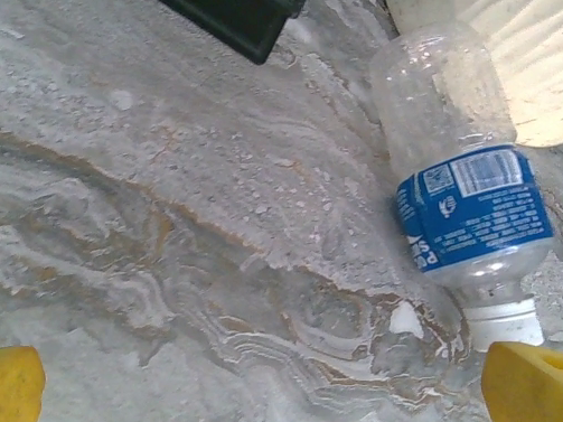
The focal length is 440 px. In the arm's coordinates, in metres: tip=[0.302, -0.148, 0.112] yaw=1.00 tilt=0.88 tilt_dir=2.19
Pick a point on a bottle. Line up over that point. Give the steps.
Bottle: at (470, 206)
Going straight down, the gripper lands at: (160, 367)
Gap right in the image ≈ 0.122 m
Gap up in the image ≈ 0.069 m
Image right, in the arm's axes = (cos(yaw), sin(yaw)) = (cos(1.00), sin(1.00)) = (0.540, 0.841)
Image up, in the arm's axes = (-sin(yaw), cos(yaw)) = (-0.841, 0.540)
Move = gap right × image right + gap up × image up = 0.122 × (0.540, 0.841) + 0.069 × (-0.841, 0.540) = (0.008, 0.140) m
New position = tip + move = (0.302, -0.148) + (0.008, 0.140) = (0.310, -0.008) m
Length of the move = √(0.008² + 0.140²) = 0.140 m
Lined up before the move (within 0.02 m)? 0.140 ≥ 0.02, so no
